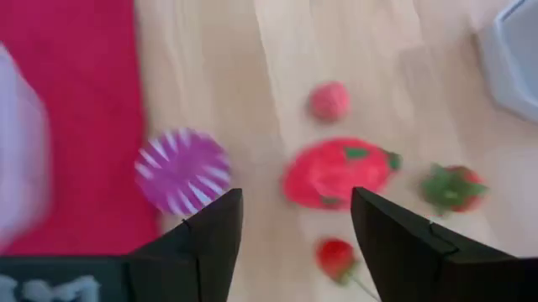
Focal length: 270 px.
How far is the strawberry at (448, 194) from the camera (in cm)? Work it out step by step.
Physical span ≈ 3.4 cm
Endpoints: (440, 210), (465, 167)
Span in the image = √((465 − 440)² + (210 − 167)²) = 50 px
Depth = focal length × physical span / span in the image = 270 × 3.4 / 50 = 18.4 cm
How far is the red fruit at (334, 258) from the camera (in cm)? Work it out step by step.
Physical span ≈ 2.6 cm
Endpoints: (317, 250), (353, 268)
Span in the image = √((353 − 317)² + (268 − 250)²) = 40 px
Depth = focal length × physical span / span in the image = 270 × 2.6 / 40 = 17.6 cm
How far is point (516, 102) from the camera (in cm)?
21.1
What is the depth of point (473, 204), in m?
0.174
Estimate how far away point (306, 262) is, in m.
0.190
